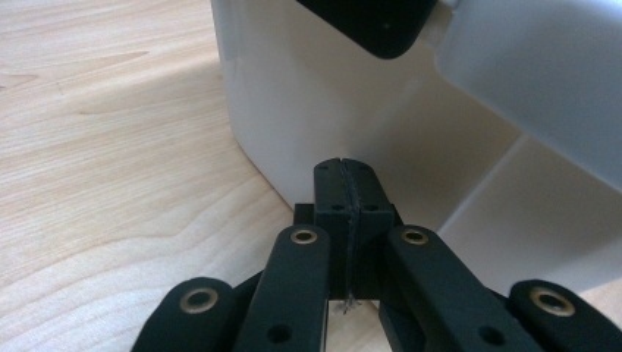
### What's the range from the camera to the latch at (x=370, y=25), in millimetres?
about 67 millimetres

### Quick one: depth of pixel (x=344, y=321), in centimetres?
about 13.8 centimetres

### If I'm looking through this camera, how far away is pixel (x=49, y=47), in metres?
about 0.238 metres

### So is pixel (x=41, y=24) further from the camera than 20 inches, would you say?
no

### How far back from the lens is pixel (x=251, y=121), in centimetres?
about 16.7 centimetres

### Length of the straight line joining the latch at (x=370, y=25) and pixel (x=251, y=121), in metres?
about 0.109 metres

